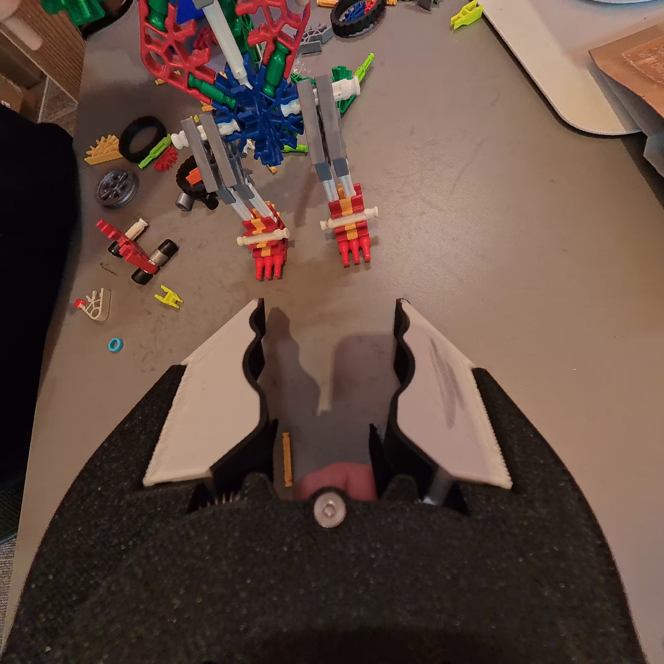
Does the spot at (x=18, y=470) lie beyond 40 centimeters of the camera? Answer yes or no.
No
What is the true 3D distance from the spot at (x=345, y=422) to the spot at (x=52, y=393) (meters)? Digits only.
0.213
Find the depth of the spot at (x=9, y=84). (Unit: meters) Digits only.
1.700
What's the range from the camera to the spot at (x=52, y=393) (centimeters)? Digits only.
19.8
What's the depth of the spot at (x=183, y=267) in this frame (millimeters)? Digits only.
200
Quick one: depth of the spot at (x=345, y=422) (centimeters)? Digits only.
14.5
